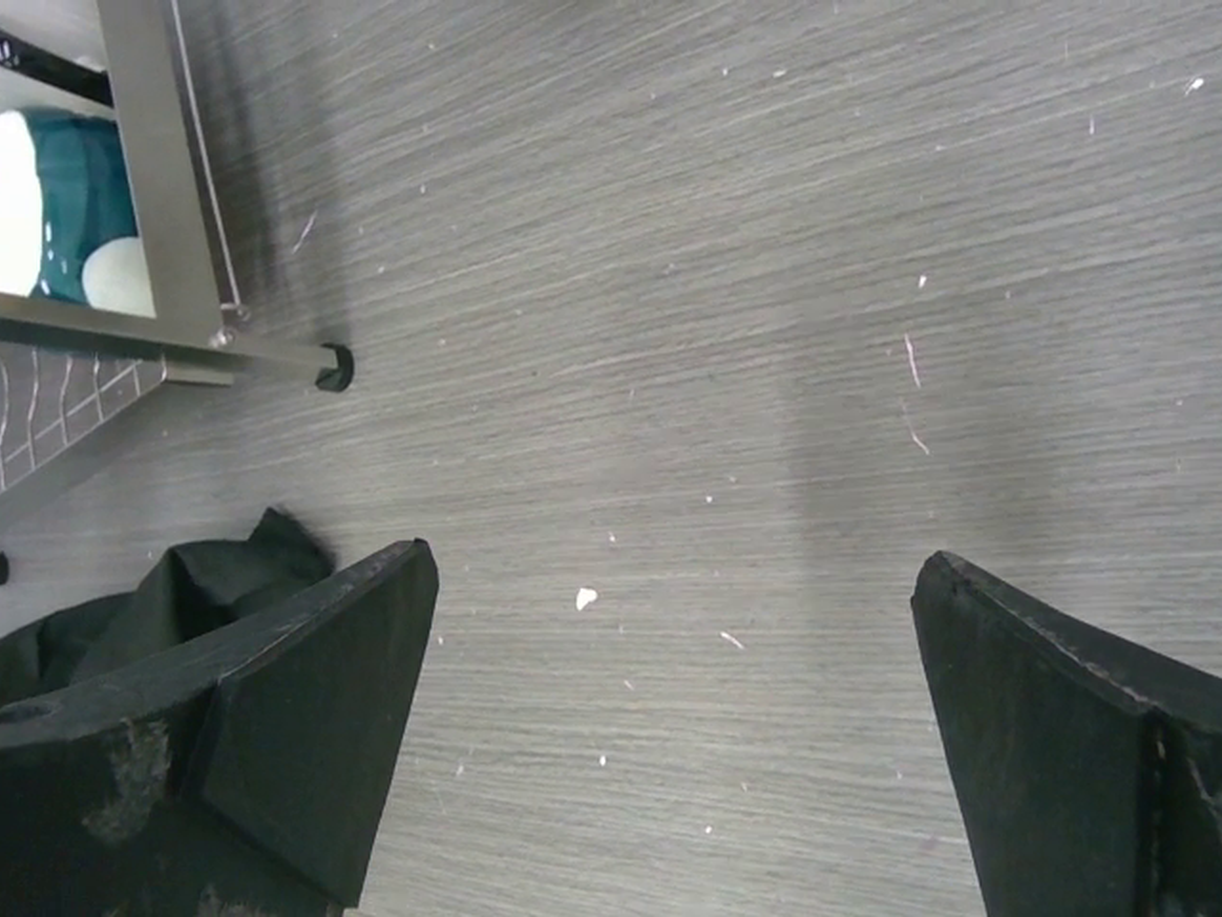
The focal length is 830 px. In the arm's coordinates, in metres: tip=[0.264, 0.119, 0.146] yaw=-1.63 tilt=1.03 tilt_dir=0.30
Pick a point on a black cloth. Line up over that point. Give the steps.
Black cloth: pixel (216, 581)
Spot straight below the gripper: (889, 546)
Gap right in the picture ≈ -0.295 m
Gap up in the picture ≈ -0.020 m
Picture right, in the arm's axes = (cos(yaw), sin(yaw)) = (cos(-1.63), sin(-1.63)) = (-0.059, -0.998)
Picture up, in the arm's axes = (-sin(yaw), cos(yaw)) = (0.998, -0.059)
Move = gap right × picture right + gap up × picture up = -0.295 × (-0.059, -0.998) + (-0.020) × (0.998, -0.059) = (-0.003, 0.296) m
New position = tip + move = (0.264, 0.119) + (-0.003, 0.296) = (0.261, 0.415) m
Distance to move = √((-0.003)² + 0.296²) = 0.296 m
Already lined up (within 0.02 m)? 0.296 ≥ 0.02, so no
